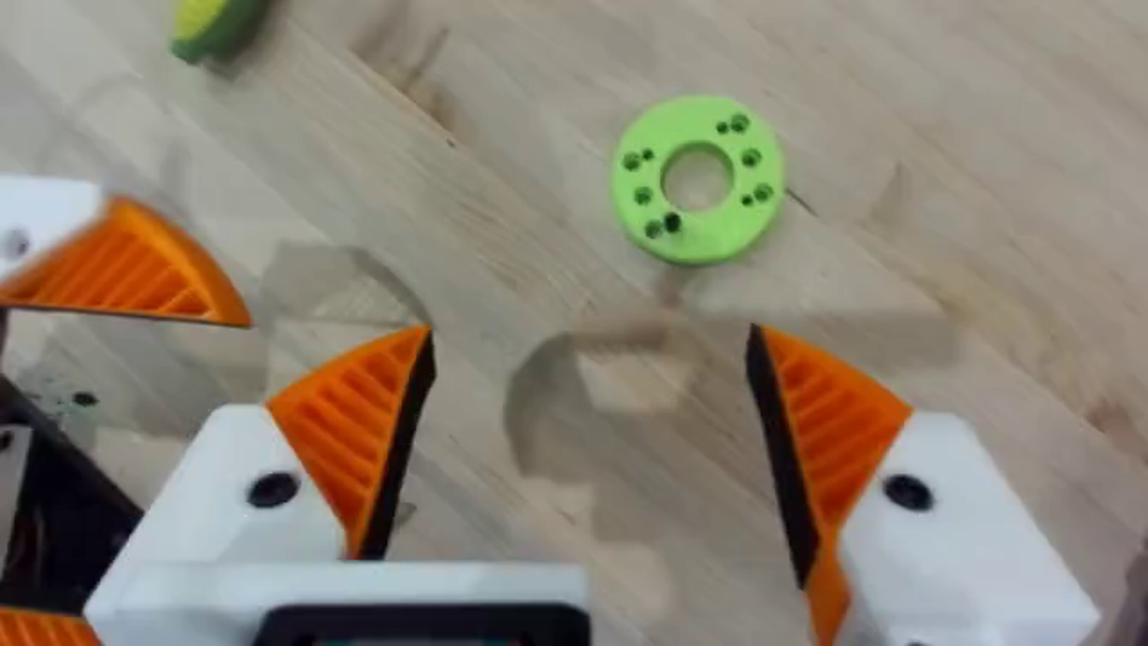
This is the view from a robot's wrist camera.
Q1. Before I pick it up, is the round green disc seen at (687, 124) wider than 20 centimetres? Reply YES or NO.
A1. NO.

